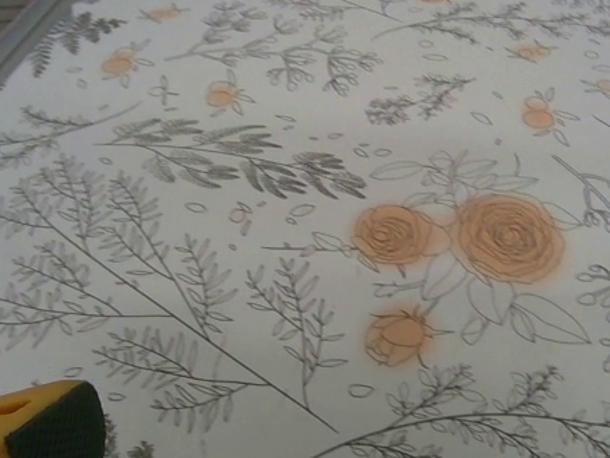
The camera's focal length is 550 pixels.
Question: From the camera's point of view, is the spot at (3, 415) more than 100 mm away? Reply YES or NO.
Answer: NO

Question: From the camera's point of view, is the spot at (391, 81) more than 100 mm away? Reply YES or NO.
Answer: YES

Question: From the camera's point of view, is the spot at (309, 31) more than 180 mm away? Reply YES or NO.
Answer: YES

Question: From the camera's point of view, is the spot at (232, 143) more than 300 mm away? Reply YES or NO.
Answer: NO

Question: From the camera's point of view, is the spot at (581, 259) more than 400 mm away? Reply YES or NO.
Answer: NO

Question: From the camera's point of view, is the spot at (356, 238) more than 390 mm away? Reply YES or NO.
Answer: NO

